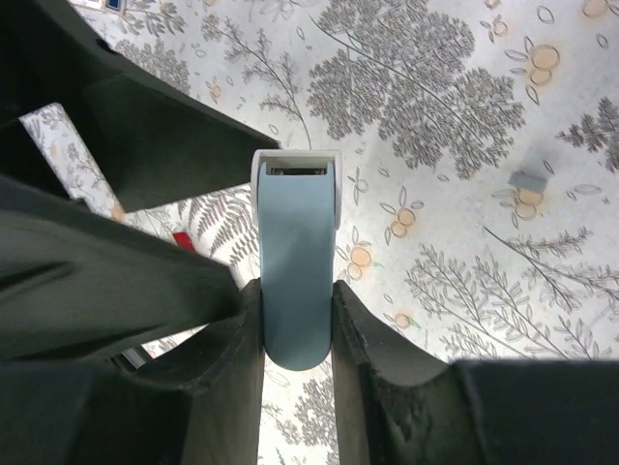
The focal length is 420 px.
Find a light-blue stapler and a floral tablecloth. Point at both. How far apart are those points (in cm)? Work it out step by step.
Light-blue stapler: at (297, 228), depth ~ 12.1 cm
Floral tablecloth: at (467, 97), depth ~ 20.3 cm
Difference across the image ~ 10.5 cm
Depth difference = 20.3 - 12.1 = 8.2 cm
Total distance = sqrt(difference across the image**2 + depth difference**2) = sqrt(10.5**2 + 8.2**2) = 13.3 cm
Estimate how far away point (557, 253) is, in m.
0.189
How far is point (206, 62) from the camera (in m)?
0.298
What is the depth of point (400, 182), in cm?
22.8
